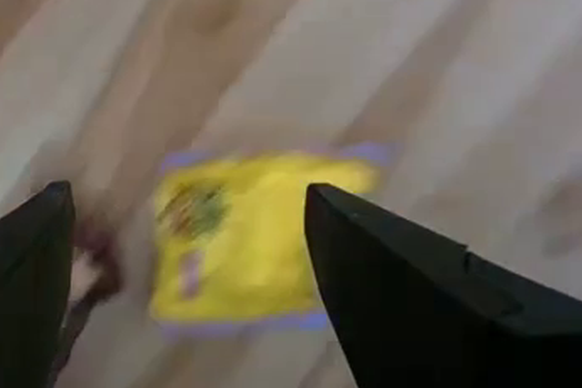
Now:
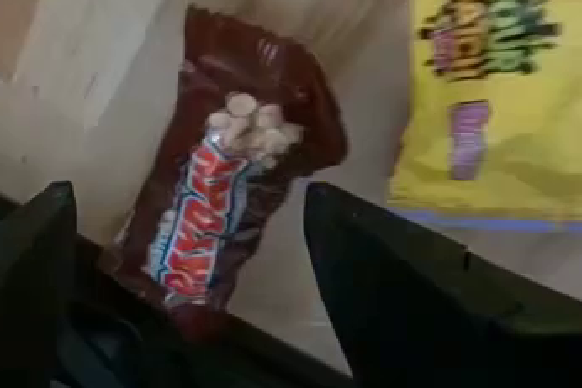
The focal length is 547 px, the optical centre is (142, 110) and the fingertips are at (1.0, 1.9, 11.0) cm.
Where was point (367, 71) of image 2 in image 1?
[132, 237]
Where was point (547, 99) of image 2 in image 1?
[228, 248]
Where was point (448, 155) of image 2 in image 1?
[180, 285]
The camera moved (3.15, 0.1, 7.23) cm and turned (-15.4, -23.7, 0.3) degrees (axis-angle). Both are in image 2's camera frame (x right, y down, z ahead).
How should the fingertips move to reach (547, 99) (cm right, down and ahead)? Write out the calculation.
Same point in image 1: (228, 248)
Lens distortion: too large to triangulate
Depth by eye ≈ 10.2 cm
Right of the camera = (x − centre x) × depth / focal length = (547 − 142) × 10.2 / 547 = 7.6 cm
Down from the camera = (y − centre y) × depth / focal length = (99 − 110) × 10.2 / 547 = -0.2 cm
Offset = (right, down, depth) − fingertips = (7.6, -0.2, 10.2) − (1.0, 1.9, 11.0) = (6.6, -2.1, -0.8) cm
Between the fingers? no
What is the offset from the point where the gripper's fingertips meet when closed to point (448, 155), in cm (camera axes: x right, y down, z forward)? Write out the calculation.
Same point in image 1: (180, 285)
Lens distortion: small
With the camera's turn undone = (180, 285) rotated by (15.4, 23.7, -0.3) degrees = (422, 141)
Disparity in x = 422 − 448 = -26 px
Pixels from centre = 422 − 142 = 280 px
Depth = (focal length × move right − pixels from centre × move ahead) / disparity = (547 × 3.15 − 280 × 7.23) / (-26) = (1723.05 − 2024.4) / (-26) = -301.35 / (-26) = 11.6 cm
Right of the camera = (x − centre x) × depth / focal length = (448 − 142) × 11.6 / 547 = 6.5 cm
Down from the camera = (y − centre y) × depth / focal length = (155 − 110) × 11.6 / 547 = 1.0 cm
Offset = (right, down, depth) − fingertips = (6.5, 1.0, 11.6) − (1.0, 1.9, 11.0) = (5.5, -0.9, 0.6) cm
Between the fingers? no
